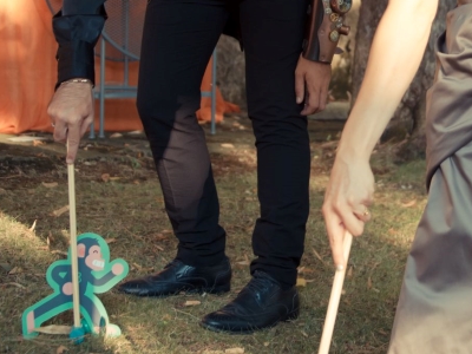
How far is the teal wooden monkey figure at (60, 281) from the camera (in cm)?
246.5
